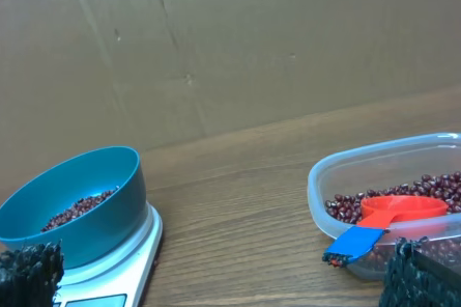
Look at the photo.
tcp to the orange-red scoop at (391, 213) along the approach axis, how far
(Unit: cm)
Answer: About 13.6 centimeters
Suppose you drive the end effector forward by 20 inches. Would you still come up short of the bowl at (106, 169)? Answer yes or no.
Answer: No
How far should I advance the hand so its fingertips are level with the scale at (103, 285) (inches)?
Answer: About 6.7 inches
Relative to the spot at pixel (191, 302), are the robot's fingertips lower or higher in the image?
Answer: Higher
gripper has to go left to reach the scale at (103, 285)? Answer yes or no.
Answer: Yes
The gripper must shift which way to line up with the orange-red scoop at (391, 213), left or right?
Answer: Right
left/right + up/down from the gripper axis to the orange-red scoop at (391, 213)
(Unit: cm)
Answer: 12.4 centimeters right, then 8.5 centimeters down
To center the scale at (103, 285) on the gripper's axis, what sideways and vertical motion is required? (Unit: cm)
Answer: 12.4 centimeters left, then 20.2 centimeters down
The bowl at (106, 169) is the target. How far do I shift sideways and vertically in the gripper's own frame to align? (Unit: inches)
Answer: 6.4 inches left, then 6.0 inches down
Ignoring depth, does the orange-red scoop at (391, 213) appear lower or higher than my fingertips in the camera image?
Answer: Higher
